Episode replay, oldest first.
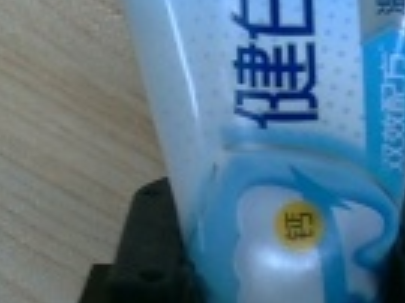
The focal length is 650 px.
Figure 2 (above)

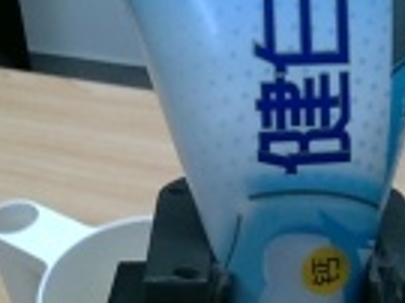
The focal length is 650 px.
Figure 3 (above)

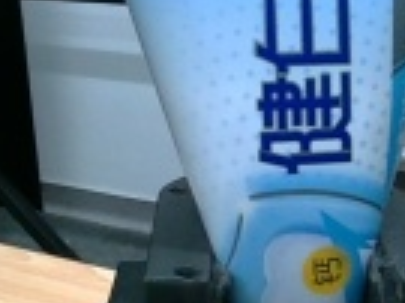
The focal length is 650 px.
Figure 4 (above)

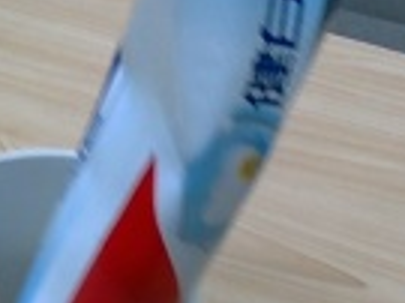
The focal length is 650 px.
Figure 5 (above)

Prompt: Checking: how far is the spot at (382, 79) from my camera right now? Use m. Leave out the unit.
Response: 0.380

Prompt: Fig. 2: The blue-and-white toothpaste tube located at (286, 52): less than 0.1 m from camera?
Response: Yes

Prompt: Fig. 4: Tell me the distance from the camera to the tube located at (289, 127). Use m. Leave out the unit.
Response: 0.077

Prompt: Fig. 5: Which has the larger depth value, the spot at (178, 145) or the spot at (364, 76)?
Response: spot at (364, 76)

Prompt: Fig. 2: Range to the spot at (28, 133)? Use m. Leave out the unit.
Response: 0.109

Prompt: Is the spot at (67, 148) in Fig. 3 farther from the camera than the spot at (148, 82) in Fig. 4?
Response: No

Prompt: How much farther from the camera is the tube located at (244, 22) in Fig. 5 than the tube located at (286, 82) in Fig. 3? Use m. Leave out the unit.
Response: 0.039

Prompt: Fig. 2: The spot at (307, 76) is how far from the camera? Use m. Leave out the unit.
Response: 0.075

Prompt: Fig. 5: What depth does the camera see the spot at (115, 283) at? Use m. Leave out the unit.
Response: 0.132

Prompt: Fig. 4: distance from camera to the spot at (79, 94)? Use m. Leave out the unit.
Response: 1.657

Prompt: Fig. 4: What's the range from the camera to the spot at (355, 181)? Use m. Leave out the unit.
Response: 0.078

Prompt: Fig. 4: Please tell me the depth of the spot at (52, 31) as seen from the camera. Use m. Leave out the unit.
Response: 1.613

